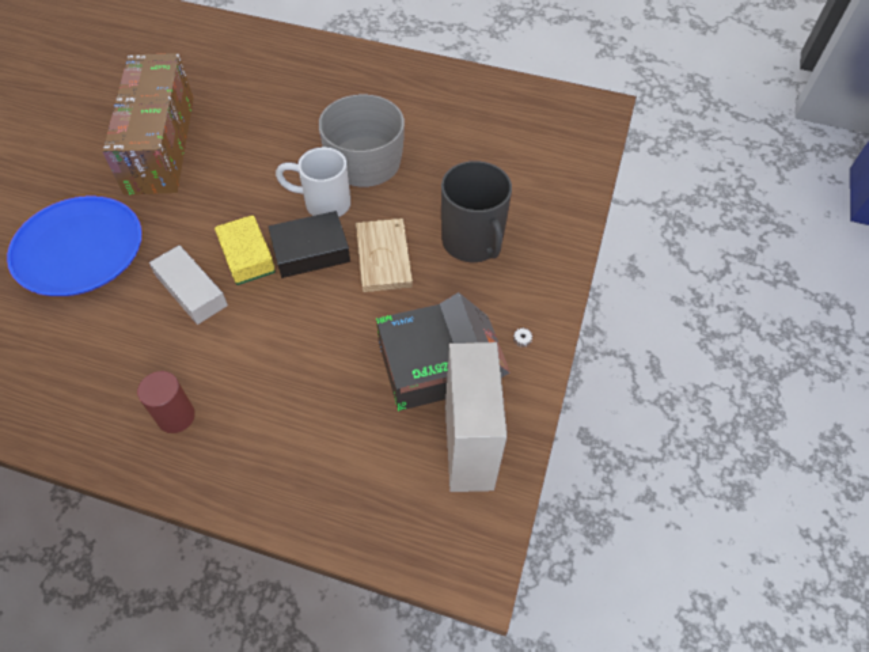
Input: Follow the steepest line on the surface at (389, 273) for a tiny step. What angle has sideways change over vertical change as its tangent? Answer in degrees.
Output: 89
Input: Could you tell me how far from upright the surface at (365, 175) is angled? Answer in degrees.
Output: 8
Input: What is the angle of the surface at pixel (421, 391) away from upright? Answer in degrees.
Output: 0
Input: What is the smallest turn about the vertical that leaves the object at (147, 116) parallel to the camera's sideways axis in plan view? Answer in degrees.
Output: 86
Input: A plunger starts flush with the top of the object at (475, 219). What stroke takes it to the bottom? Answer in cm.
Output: 11
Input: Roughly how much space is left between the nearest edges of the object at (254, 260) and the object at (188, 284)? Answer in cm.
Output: 3
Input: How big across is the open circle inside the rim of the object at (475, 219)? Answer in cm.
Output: 9
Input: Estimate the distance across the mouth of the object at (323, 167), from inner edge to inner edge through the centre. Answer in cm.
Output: 6
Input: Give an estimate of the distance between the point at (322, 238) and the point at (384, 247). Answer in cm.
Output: 9
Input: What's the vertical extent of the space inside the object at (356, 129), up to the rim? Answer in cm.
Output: 8
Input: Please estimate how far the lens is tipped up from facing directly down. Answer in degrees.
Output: 33
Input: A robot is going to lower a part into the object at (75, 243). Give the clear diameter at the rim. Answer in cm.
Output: 18
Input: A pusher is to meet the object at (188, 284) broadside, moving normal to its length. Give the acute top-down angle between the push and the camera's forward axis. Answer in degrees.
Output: 48
